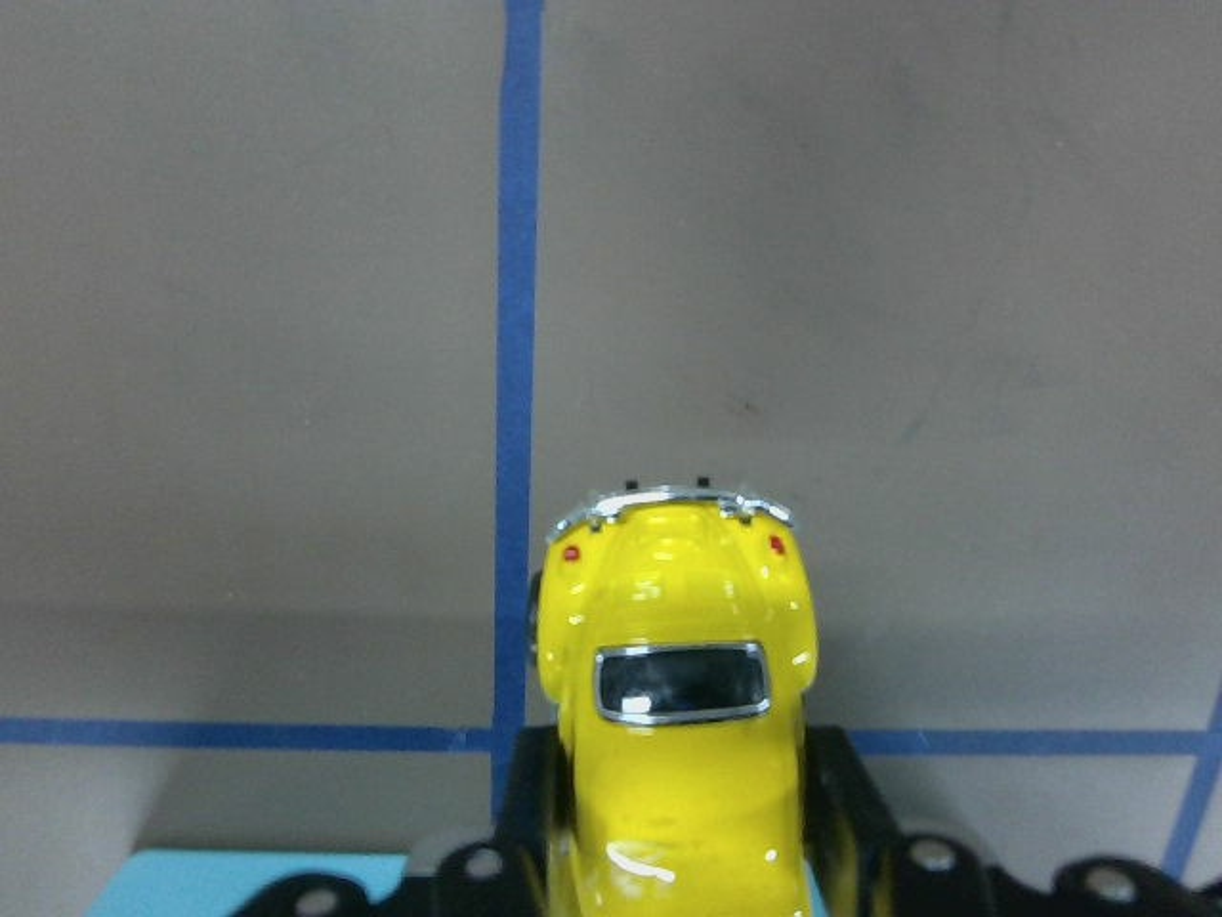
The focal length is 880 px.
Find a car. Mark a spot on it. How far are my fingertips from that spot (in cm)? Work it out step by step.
Where the fingertips would meet: at (682, 784), depth ≈ 16.0 cm
Car: at (673, 705), depth ≈ 14.2 cm
Forward = object depth - fingertip depth = 14.2 - 16.0 = -1.8 cm
Right of the fingertips ≈ -0.3 cm
Down from the fingertips ≈ -1.9 cm
Distance = √(forward² + right² + down²) = √((-1.8)² + (-0.3)² + (-1.9)²) = 2.6 cm
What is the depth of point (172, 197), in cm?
22.6
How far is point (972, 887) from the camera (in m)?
0.105
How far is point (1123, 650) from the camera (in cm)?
28.5
